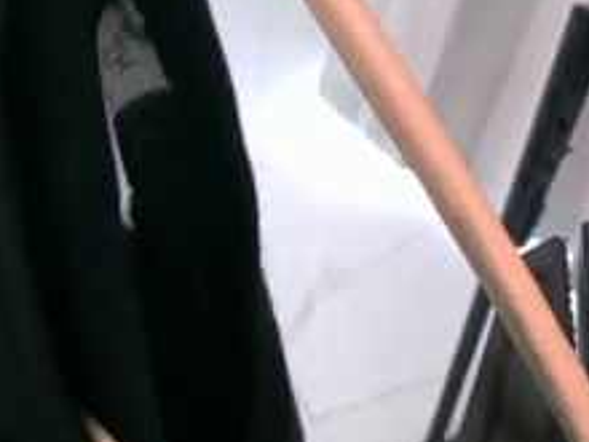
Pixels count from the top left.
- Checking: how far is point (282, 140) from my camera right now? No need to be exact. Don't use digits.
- One hundred seventy-six centimetres.
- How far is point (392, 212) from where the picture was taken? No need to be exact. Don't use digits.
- One hundred sixty-three centimetres.
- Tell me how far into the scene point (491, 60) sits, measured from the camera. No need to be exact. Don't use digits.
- One hundred sixty-eight centimetres.
